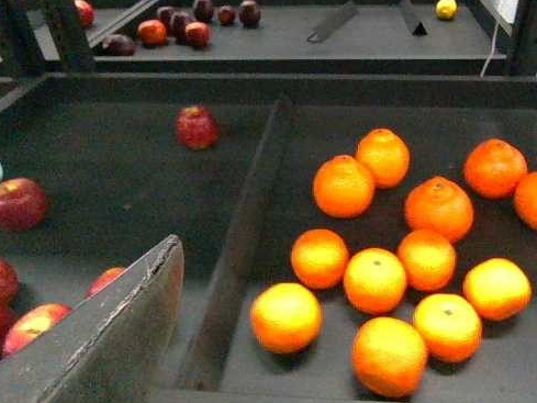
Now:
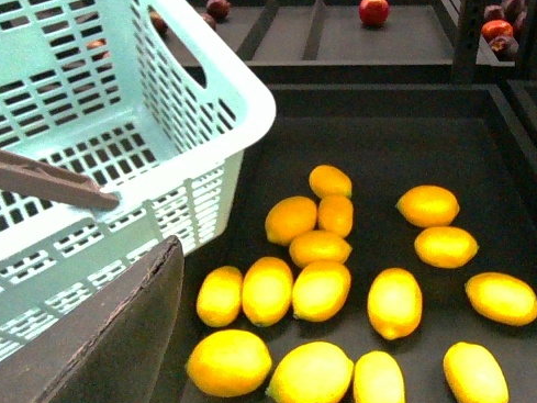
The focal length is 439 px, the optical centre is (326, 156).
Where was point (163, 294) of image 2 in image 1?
on the gripper
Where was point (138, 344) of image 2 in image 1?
on the gripper
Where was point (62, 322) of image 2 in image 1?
on the gripper
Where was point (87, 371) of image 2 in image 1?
on the gripper
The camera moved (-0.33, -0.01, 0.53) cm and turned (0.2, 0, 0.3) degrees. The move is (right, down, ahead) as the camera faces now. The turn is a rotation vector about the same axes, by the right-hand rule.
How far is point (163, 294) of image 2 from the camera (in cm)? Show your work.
Match in image 1: it moves with the camera, so can't triangulate
Depth by eye ≈ 8.8 cm
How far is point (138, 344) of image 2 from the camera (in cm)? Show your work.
Match in image 1: it moves with the camera, so can't triangulate
Depth by eye ≈ 8.0 cm
